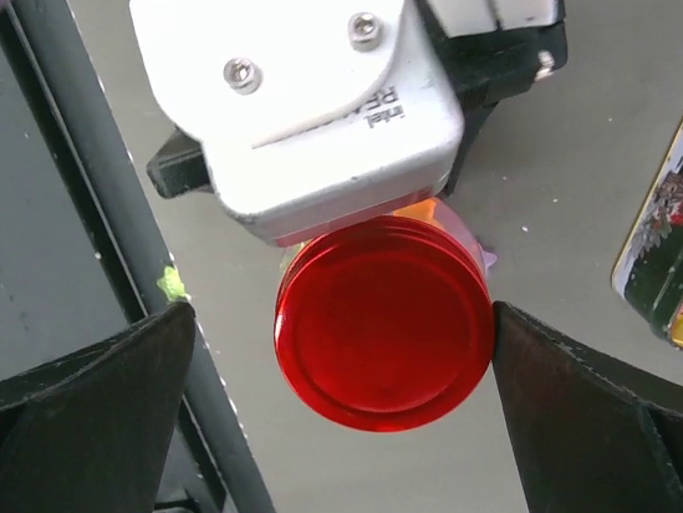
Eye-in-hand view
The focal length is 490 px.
Depth to the point at column 632, row 308, please. Answer in inches. Answer: About 9.5 inches
The point at column 515, row 440 is how far from the camera in inches? Answer: About 5.0 inches
Along the viewing direction, how far away is the point at column 612, row 468 in inches? Answer: About 3.1 inches
what is distance of the point at column 475, row 34 to the camera
Answer in inches. Answer: About 2.9 inches
How far is the point at column 278, row 113 from me, looking through this camera in inches? Answer: About 2.9 inches
Tell me if the point at column 275, row 89 is beyond 2 inches from the camera. (yes/no) Answer: Yes
distance from camera to the point at column 667, row 471 in inches? Answer: About 2.6 inches
